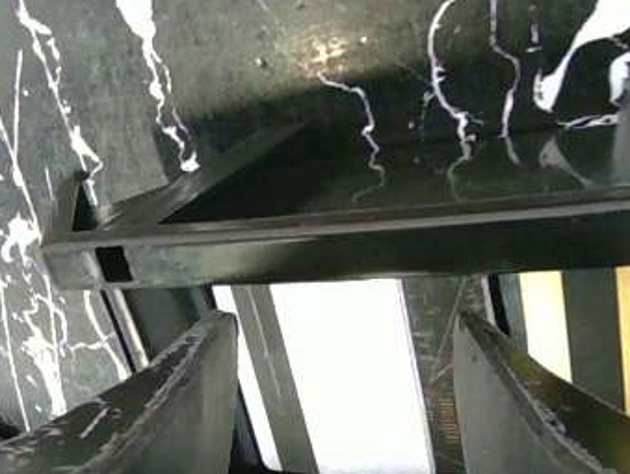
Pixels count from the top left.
Measure how far point (222, 376) and point (469, 19) are from each other. Answer in millimetres.
That's roughly 97 millimeters.
camera to point (309, 4) distance pls
Answer in millimetres.
That's 178 millimeters.
Tell me the distance from the camera to point (354, 341). Answer in millimetres.
Depth: 197 millimeters.
